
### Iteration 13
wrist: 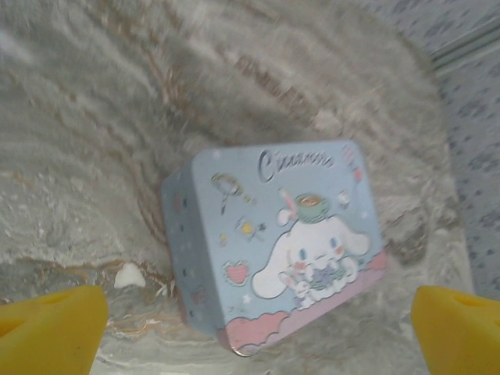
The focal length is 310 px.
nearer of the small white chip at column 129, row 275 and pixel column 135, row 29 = the small white chip at column 129, row 275
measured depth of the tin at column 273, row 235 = 211 mm
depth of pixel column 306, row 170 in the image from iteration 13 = 240 mm
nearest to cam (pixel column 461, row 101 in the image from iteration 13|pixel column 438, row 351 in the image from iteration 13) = pixel column 438, row 351 in the image from iteration 13

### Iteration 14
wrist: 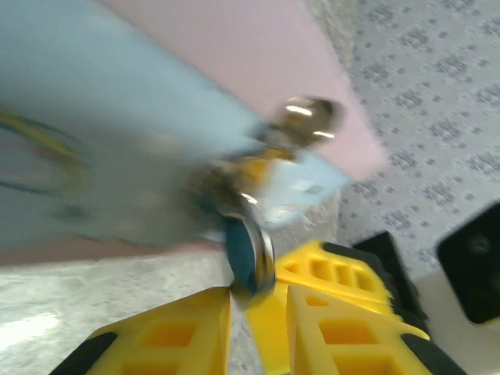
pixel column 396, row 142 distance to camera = 552 mm
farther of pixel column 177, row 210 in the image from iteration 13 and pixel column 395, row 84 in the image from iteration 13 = pixel column 395, row 84 in the image from iteration 13
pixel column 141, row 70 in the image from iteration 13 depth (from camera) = 258 mm
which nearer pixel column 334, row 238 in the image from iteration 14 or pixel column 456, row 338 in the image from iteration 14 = pixel column 456, row 338 in the image from iteration 14
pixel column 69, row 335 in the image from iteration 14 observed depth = 161 mm
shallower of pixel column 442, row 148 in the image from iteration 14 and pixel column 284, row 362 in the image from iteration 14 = pixel column 284, row 362 in the image from iteration 14
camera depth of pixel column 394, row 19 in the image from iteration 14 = 572 mm
